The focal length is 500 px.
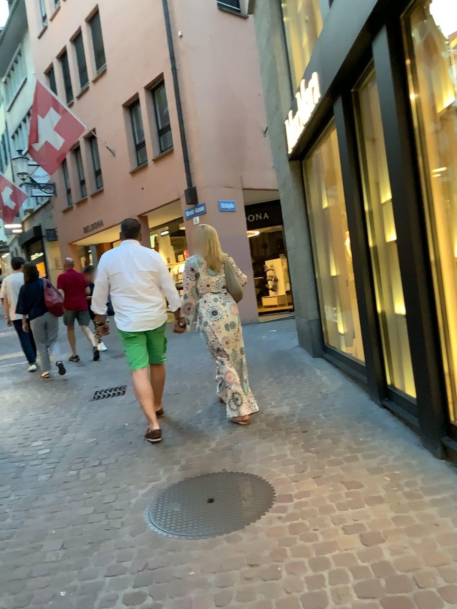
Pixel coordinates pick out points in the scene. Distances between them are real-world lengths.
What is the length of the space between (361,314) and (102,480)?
234cm

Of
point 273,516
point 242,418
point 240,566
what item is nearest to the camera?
point 240,566

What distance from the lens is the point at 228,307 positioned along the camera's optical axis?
416 centimetres

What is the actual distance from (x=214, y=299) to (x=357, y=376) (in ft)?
5.34

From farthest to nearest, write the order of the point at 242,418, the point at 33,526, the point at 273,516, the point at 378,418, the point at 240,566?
the point at 242,418 > the point at 378,418 > the point at 33,526 > the point at 273,516 > the point at 240,566

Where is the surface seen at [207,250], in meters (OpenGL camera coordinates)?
(-0.17, 0.40, -4.19)

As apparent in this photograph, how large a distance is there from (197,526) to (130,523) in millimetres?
381

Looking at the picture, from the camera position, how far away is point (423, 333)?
2904 millimetres

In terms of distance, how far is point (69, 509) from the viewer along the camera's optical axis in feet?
9.63

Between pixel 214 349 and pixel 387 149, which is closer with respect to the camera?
pixel 387 149

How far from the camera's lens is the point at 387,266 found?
385 centimetres

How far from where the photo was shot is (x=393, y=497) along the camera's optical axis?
2537 mm

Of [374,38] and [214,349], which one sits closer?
[374,38]

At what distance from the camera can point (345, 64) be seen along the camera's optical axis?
3.46m

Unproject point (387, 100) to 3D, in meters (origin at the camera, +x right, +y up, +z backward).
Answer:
(0.92, 1.14, -2.88)

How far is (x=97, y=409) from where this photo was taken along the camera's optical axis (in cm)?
495

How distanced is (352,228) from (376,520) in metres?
2.29

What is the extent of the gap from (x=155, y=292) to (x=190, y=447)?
47.9 inches

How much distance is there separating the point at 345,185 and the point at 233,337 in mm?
1522

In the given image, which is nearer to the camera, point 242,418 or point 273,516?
point 273,516

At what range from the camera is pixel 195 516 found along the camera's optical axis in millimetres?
2654

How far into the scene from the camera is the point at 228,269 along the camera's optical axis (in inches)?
167

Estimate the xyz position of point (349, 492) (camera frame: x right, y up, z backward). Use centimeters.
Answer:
(65, -103, -265)
